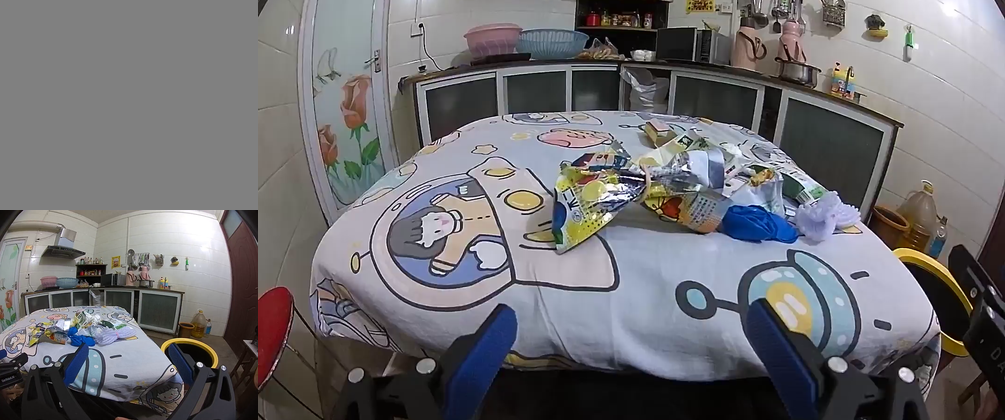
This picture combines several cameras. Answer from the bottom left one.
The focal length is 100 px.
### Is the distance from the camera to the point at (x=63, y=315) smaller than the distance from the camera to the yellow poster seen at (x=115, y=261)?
yes

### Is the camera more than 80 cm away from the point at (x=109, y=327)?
no

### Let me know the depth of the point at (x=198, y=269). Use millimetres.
Roughly 1409 mm.

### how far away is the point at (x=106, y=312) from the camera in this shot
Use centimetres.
It's 71.3 cm away.

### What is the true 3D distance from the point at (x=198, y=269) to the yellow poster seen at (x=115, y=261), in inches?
It's about 74.2 in.

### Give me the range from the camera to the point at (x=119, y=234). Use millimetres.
I'd estimate 1973 mm.

